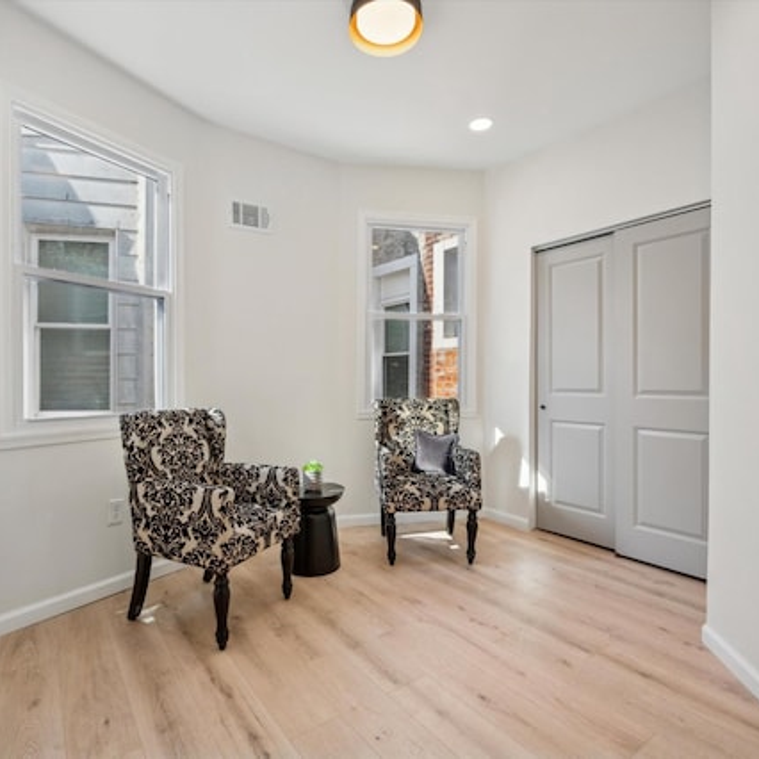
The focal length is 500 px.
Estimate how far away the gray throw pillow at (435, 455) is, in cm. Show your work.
Edge pixels: (435, 434), (435, 474)
Physical size ~ 26.5 cm
Size in pixels = 474 - 434 = 40 px
Depth = focal length * physical size / size in pixels = 500 * 26.5 / 40 = 331.2 cm
